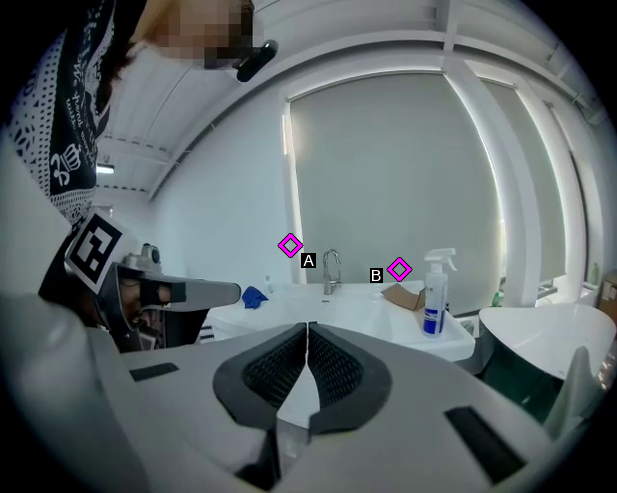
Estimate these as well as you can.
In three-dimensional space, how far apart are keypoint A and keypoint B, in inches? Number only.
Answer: 29.8
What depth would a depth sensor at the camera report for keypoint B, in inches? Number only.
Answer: 33.6
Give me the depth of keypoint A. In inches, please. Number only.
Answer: 39.3
